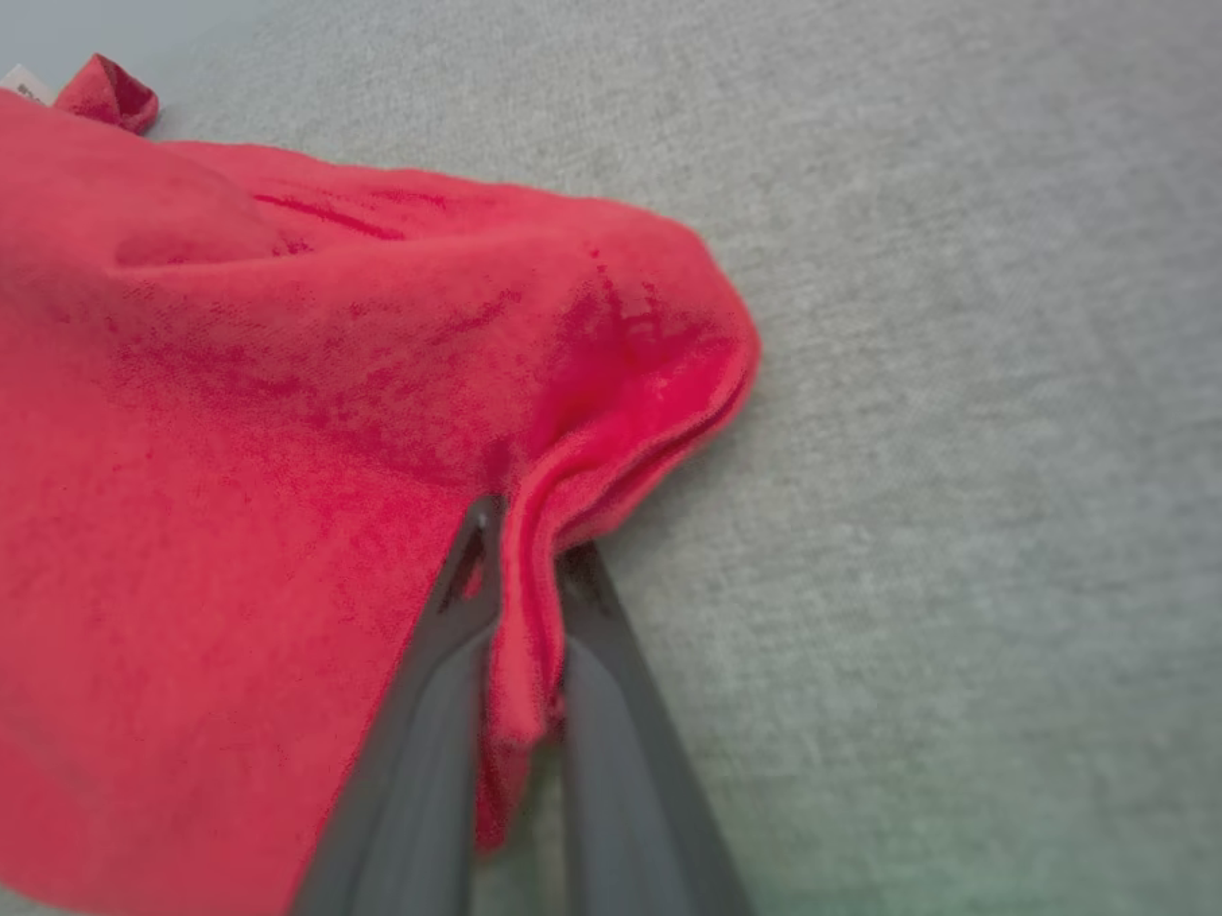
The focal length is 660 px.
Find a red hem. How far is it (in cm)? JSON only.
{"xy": [612, 419], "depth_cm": 9.1}
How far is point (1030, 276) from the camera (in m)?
0.088
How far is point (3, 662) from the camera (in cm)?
9.5
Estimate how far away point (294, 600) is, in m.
0.094
